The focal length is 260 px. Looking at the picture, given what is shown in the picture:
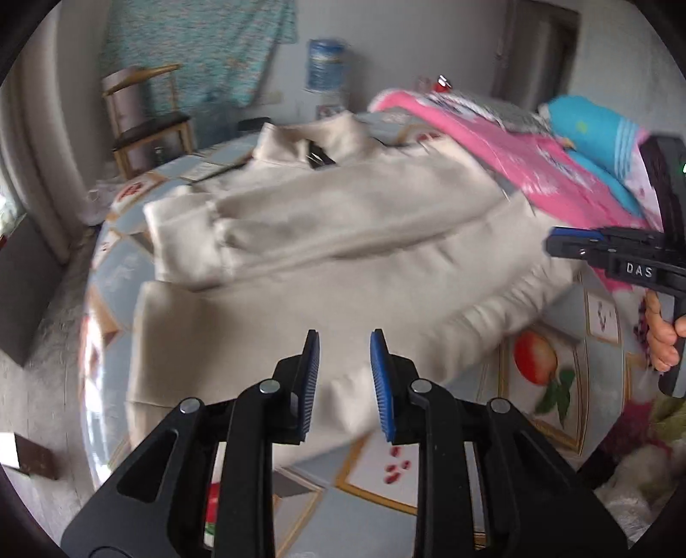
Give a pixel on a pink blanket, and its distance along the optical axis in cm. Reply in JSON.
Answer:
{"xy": [506, 150], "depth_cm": 46.6}

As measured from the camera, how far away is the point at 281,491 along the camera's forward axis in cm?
11.8

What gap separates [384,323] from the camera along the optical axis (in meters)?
0.182

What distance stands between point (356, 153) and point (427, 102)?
0.445 metres

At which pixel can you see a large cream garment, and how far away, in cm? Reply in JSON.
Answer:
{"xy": [326, 249], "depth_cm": 22.2}

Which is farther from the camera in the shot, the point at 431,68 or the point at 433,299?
the point at 431,68

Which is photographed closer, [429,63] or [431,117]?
[431,117]

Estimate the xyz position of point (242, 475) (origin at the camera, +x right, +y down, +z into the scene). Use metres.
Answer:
(-0.022, 0.044, 0.042)

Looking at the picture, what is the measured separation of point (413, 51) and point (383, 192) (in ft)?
7.196

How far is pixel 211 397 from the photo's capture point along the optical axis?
13.5cm

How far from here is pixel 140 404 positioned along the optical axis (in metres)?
0.114

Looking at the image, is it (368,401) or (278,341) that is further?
(278,341)

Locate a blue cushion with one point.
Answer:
[596, 125]

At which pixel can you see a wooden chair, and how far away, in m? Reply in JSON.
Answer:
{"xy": [146, 125], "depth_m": 0.898}

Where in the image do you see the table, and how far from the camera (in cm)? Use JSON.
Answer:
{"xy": [553, 374], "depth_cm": 17.2}

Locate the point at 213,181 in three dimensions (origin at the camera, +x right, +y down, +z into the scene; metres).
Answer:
(-0.189, -0.133, 0.332)

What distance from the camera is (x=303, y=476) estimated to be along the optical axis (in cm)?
12.7

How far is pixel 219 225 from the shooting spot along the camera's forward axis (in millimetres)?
236

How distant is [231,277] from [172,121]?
3.942 feet

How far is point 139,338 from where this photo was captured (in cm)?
13.9

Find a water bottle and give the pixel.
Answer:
(326, 65)

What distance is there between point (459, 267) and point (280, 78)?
6.253 feet

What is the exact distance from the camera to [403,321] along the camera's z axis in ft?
0.606
